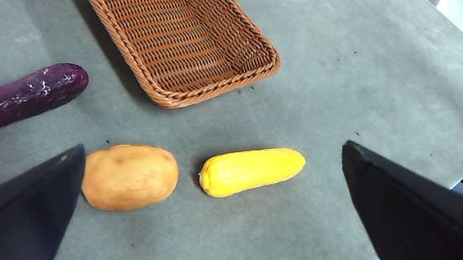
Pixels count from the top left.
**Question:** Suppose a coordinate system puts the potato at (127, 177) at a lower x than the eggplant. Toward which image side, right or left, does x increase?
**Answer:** left

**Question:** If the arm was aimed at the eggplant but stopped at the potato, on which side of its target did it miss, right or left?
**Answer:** right

